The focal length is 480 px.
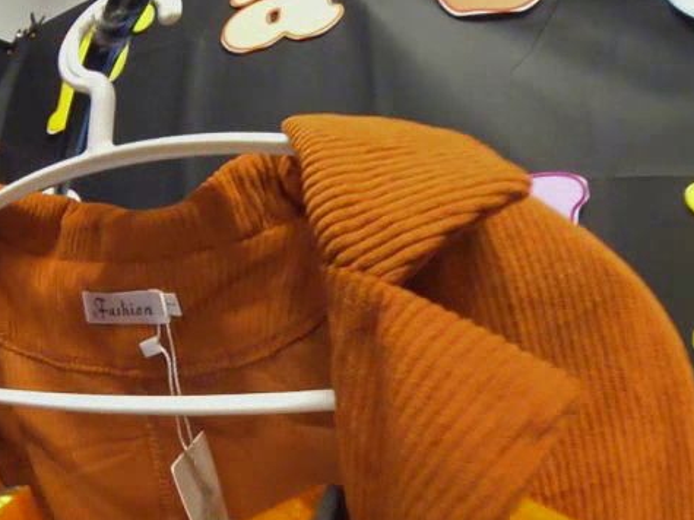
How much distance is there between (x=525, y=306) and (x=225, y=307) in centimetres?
10.1

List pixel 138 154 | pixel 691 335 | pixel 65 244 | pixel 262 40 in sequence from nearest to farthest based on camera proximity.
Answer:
1. pixel 138 154
2. pixel 65 244
3. pixel 691 335
4. pixel 262 40

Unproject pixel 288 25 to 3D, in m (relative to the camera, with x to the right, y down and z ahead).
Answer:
(-0.116, -0.479, 0.745)

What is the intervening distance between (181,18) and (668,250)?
99.1cm

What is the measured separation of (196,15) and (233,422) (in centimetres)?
91.7

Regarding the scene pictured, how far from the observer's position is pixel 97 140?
0.483ft

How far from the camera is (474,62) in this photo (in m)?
0.673

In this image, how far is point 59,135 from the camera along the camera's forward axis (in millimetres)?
825

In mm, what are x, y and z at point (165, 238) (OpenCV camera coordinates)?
(-66, -9, 162)

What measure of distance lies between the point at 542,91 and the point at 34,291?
2.339ft

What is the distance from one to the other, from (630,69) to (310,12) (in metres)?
0.568

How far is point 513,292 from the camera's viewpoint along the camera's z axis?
4.23 inches

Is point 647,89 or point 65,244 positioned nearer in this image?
point 65,244

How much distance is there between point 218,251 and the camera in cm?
15.9

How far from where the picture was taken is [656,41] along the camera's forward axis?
59.5 centimetres

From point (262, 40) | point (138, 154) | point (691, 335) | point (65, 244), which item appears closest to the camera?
point (138, 154)

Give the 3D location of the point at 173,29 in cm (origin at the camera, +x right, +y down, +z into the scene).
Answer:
(-36.0, -51.9, 78.6)

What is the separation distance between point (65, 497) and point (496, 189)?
0.753 ft

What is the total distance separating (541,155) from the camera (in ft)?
2.049

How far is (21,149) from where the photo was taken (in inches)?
33.58

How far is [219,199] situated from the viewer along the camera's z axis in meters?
0.153

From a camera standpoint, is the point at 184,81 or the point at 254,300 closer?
the point at 254,300
